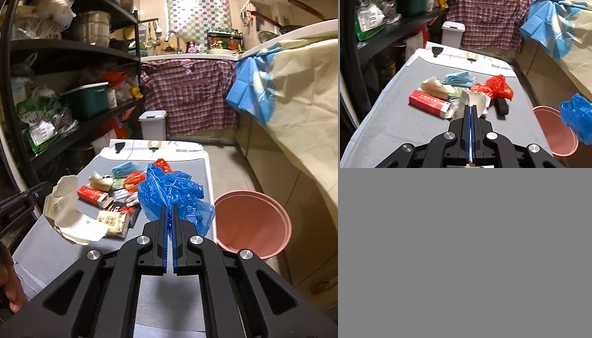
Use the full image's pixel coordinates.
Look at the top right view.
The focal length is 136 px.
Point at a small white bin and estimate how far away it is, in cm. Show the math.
Position in the image: (453, 35)
Edge pixels: (442, 32), (462, 36)
Size in the image = √((462 − 442)² + (36 − 32)²) = 20 px
Actual size ≈ 17.3 cm
Depth = focal length × actual size ÷ size in the image = 136 × 17.3 ÷ 20 = 117.6 cm
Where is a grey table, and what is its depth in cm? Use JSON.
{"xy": [400, 129], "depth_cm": 25.3}
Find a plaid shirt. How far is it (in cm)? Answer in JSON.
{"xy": [488, 17], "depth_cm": 121.6}
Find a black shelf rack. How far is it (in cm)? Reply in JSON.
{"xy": [387, 26], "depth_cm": 37.0}
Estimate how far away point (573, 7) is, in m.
0.543
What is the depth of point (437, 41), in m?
1.236
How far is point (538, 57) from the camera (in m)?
0.973
